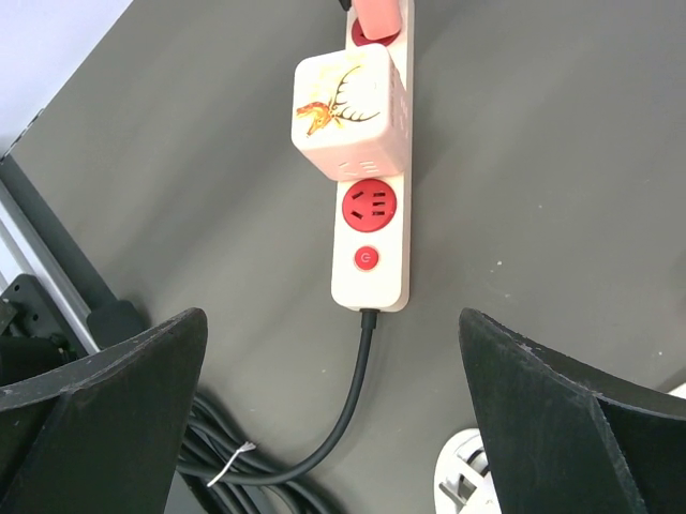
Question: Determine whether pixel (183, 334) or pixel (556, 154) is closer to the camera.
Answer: Pixel (183, 334).

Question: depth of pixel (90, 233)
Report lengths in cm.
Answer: 38.1 cm.

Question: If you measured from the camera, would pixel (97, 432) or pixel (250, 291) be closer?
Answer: Pixel (97, 432).

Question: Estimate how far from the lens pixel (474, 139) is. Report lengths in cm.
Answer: 29.2 cm.

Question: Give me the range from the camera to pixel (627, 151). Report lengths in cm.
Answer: 26.1 cm.

